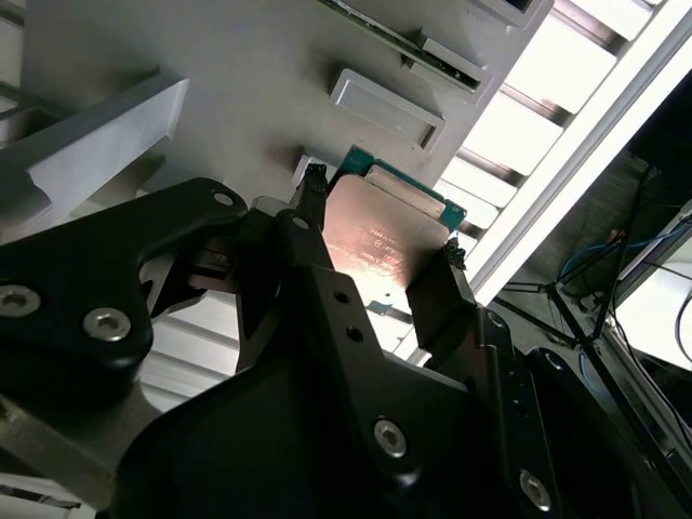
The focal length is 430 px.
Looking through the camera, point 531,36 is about 20.2 centimeters away.
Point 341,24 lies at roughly 20.0 centimeters from the camera.
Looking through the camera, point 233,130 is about 22.9 centimeters away.
